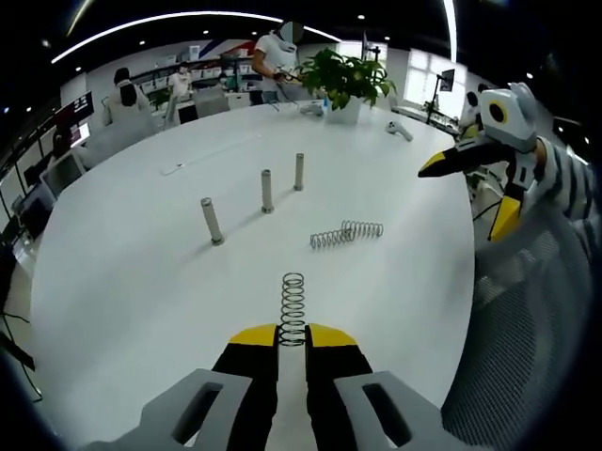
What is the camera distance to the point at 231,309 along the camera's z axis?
0.17m

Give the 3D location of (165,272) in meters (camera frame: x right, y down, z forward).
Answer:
(-0.150, 0.044, 0.189)

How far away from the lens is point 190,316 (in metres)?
0.16

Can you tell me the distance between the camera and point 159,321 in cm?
14.7

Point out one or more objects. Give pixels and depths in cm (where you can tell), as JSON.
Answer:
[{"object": "spring", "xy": [293, 302]}, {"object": "plant", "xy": [347, 80], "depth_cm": 56.2}]

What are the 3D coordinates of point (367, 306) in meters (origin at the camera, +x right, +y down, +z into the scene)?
(0.067, 0.070, 0.173)

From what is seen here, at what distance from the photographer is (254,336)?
88 mm

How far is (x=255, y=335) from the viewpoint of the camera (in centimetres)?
8.8

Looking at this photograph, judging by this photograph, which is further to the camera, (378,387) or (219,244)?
(219,244)

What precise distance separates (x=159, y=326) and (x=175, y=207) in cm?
19.7

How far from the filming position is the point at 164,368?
0.12 meters

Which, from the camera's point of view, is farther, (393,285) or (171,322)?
(393,285)

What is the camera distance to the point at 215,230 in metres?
0.21

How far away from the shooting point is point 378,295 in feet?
0.59

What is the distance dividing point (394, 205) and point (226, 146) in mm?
432

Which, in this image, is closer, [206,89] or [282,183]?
[282,183]

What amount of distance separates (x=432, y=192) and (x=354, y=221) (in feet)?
0.78

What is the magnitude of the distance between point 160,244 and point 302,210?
200 mm
